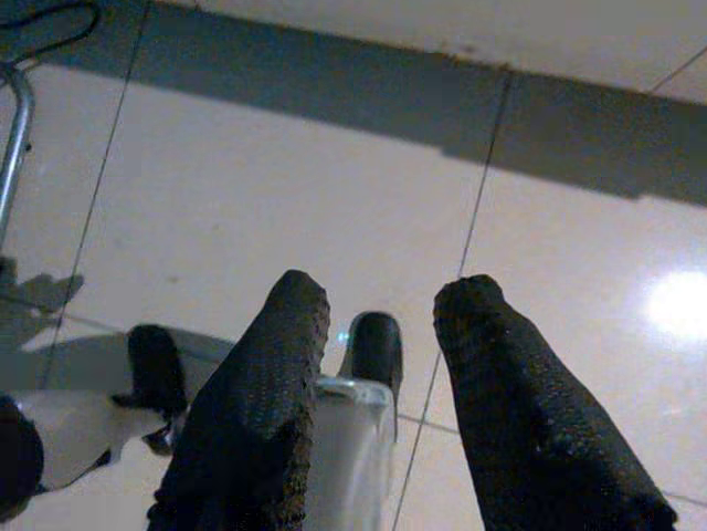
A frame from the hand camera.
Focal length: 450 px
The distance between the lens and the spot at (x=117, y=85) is 67.7cm.
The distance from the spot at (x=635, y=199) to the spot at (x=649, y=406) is 26.8cm.
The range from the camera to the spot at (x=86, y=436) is 43.9cm.
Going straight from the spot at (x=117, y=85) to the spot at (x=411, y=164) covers 46.1cm.
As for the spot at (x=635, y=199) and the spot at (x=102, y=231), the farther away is the spot at (x=102, y=231).
